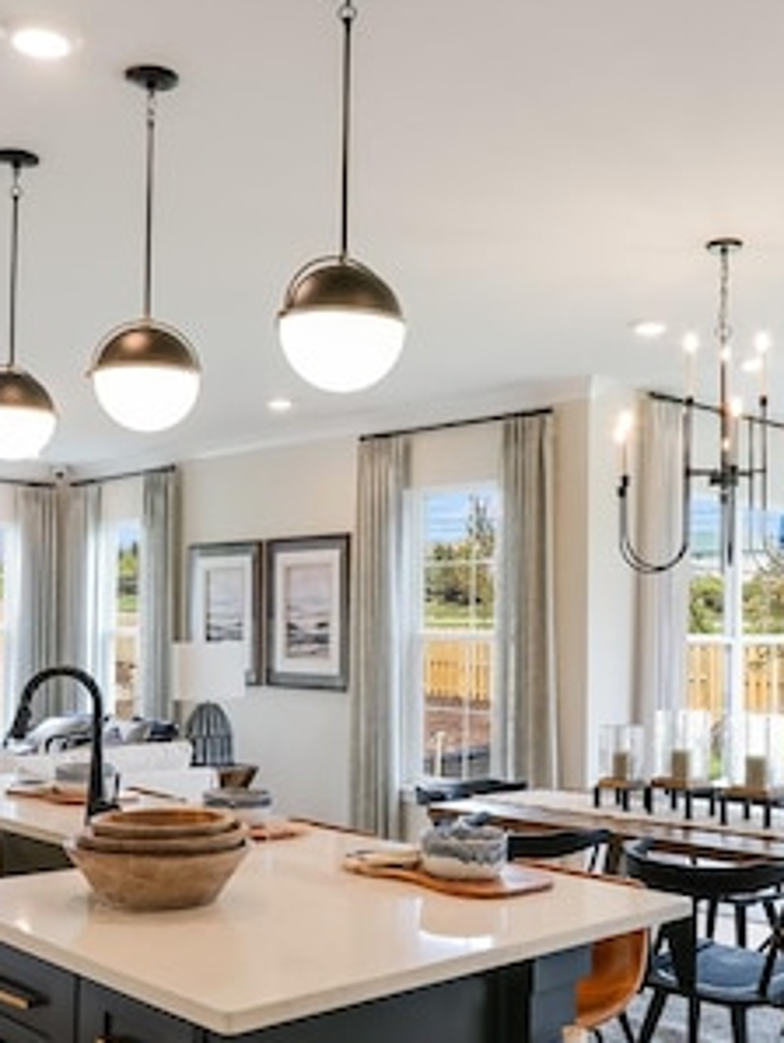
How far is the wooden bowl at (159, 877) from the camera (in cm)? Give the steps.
Edge pixels: (71, 857), (248, 854)
Real size ≈ 30.2 cm
Size in pixels = √((248 - 71)² + (857 - 854)²) = 177 px
Focal length ≈ 1250 px
Depth = focal length · real size / size in pixels = 1250 · 30.2 / 177 = 213.3 cm
